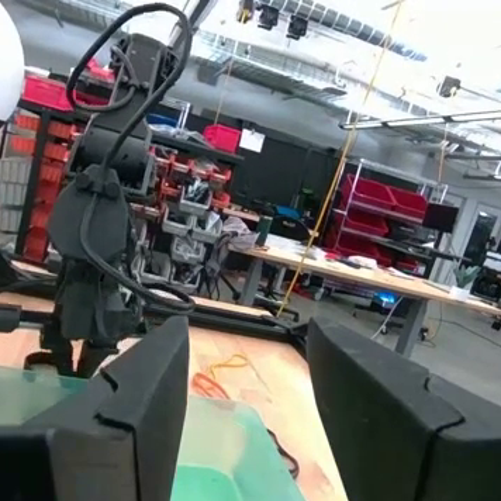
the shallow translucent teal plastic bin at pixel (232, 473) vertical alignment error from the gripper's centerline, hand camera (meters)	down: 0.280
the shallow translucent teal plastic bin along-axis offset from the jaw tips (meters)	0.229
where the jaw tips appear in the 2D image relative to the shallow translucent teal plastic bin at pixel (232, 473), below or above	above
